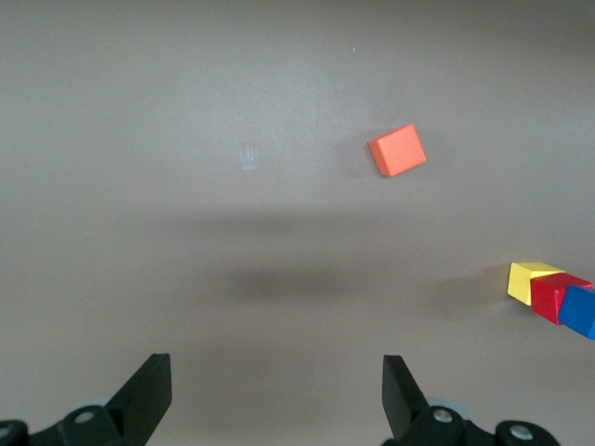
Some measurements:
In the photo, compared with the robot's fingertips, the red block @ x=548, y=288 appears higher.
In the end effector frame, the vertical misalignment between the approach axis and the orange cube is 5 inches up.
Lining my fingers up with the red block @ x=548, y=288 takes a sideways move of 13 inches to the right.
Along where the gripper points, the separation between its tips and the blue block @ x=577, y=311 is 10 inches.
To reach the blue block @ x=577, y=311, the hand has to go right.
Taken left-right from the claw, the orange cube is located 5 inches to the right.
